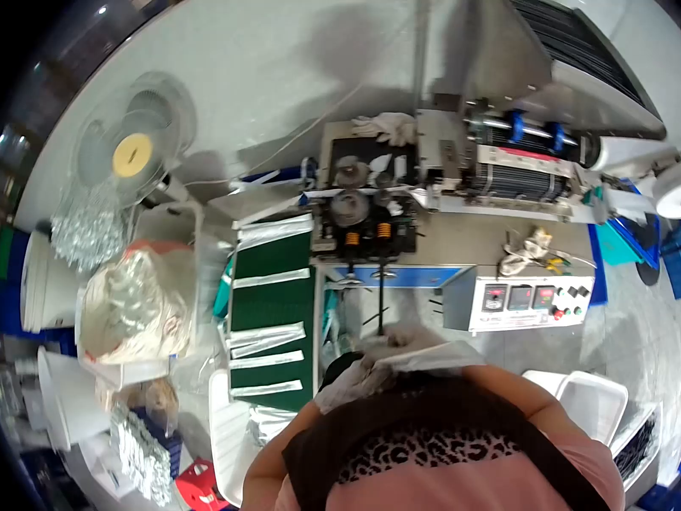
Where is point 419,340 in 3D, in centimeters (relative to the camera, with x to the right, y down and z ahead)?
(10.1, 10.9, 31.3)

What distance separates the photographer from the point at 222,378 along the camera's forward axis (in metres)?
0.883

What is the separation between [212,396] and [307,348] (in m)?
0.488

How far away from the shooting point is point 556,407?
223 mm

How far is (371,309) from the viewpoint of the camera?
3.997 feet

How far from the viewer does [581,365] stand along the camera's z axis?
34.92 inches

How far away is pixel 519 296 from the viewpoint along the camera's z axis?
59.5 cm

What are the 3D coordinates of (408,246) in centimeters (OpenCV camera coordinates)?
(17.0, -2.5, 64.7)

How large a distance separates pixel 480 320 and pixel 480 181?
1.242ft

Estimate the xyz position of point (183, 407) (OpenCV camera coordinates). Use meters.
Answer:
(-1.032, 0.918, 1.223)

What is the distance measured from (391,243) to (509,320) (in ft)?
1.350

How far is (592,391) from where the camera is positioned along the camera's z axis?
0.697 metres

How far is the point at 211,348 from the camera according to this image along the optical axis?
1292mm

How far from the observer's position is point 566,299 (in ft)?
1.836

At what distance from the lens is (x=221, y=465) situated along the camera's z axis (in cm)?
75.1

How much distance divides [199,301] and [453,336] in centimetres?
112.4

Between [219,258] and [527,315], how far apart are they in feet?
4.271
